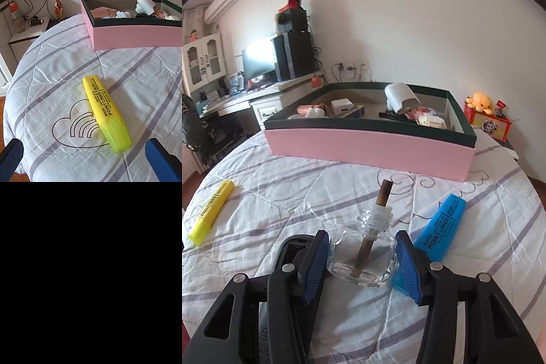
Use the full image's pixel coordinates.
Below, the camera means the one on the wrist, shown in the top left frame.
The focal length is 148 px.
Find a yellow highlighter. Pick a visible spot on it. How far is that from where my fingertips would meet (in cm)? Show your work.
Where the fingertips would meet: at (82, 135), depth ≈ 13.1 cm
Yellow highlighter: at (105, 115), depth ≈ 14.7 cm
Forward = object depth - fingertip depth = 14.7 - 13.1 = 1.6 cm
Right of the fingertips ≈ 2.3 cm
Down from the fingertips ≈ -1.6 cm
Straight-line distance = √(forward² + right² + down²) = √(1.6² + 2.3² + (-1.6)²) = 3.2 cm
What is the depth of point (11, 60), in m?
1.04
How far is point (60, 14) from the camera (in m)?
1.11
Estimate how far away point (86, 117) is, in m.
0.16
